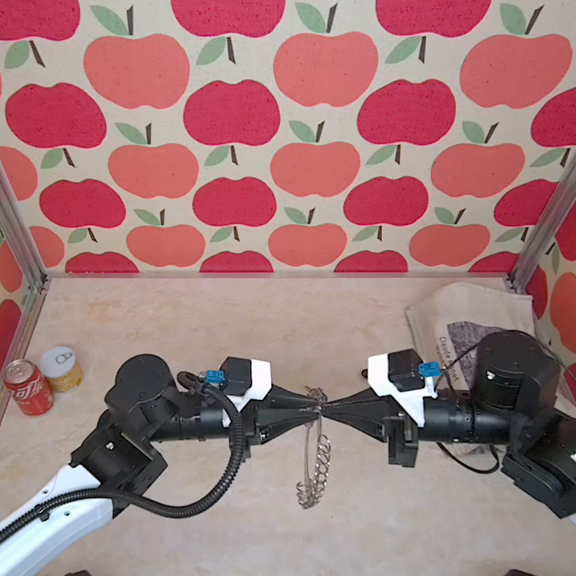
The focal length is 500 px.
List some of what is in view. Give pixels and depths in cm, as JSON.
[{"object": "red soda can", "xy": [32, 391], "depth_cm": 93.1}, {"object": "yellow can white lid", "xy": [59, 364], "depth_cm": 101.2}]
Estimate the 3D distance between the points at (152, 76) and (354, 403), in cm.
72.4
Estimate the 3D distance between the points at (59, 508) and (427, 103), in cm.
92.6
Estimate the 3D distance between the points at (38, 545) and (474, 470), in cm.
46.5
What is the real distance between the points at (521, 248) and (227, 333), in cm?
72.9
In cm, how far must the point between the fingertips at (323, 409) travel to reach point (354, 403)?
3.8
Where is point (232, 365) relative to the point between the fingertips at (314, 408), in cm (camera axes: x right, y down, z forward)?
-9.7, -5.0, 0.2
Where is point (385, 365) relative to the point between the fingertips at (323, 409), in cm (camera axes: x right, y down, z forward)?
4.5, -5.8, -9.6
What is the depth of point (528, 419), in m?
0.469
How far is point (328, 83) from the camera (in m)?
0.940
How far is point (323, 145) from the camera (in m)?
1.038
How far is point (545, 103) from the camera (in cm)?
96.0
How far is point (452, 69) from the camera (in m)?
0.918
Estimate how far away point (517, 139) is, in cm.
101.1
